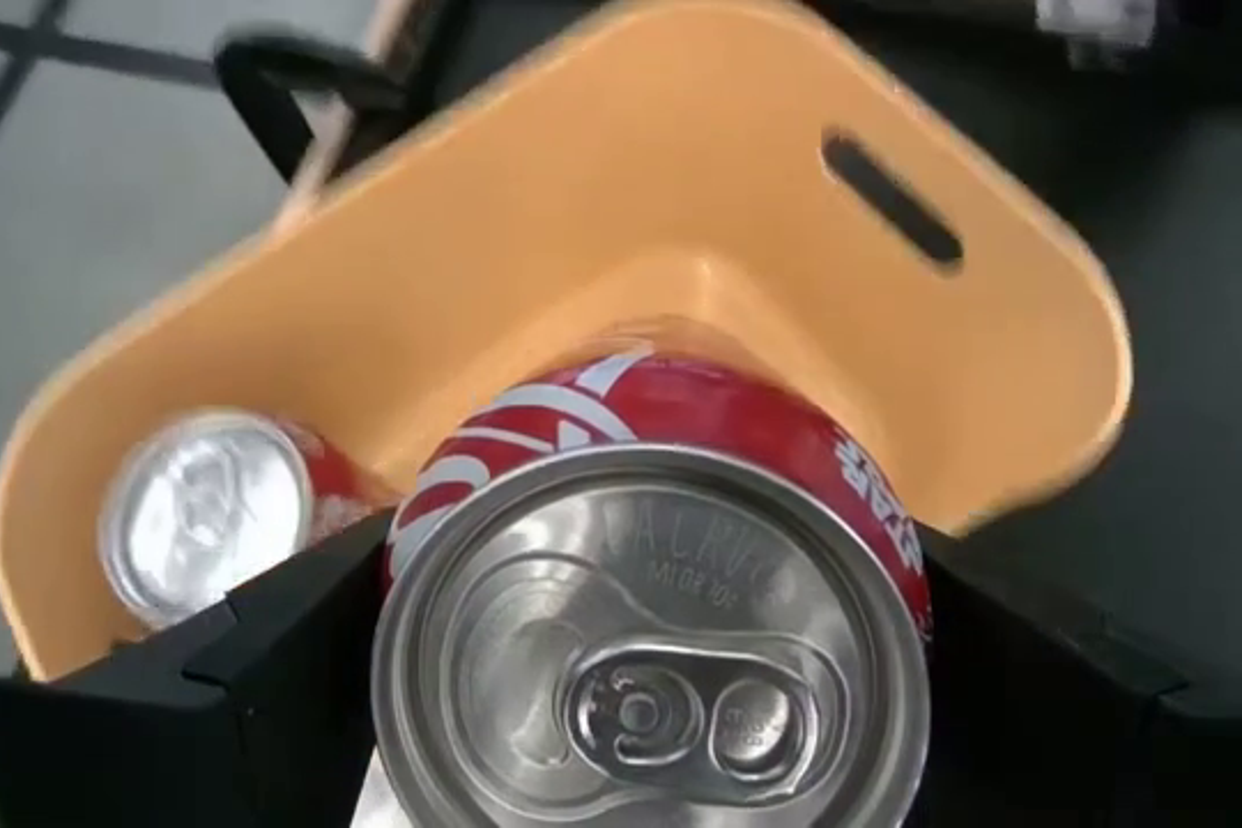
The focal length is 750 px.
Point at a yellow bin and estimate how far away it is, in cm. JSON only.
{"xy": [622, 192], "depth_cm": 28.8}
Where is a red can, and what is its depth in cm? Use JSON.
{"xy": [658, 382], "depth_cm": 8.7}
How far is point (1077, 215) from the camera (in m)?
0.32
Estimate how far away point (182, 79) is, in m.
1.43
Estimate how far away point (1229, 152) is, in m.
0.33
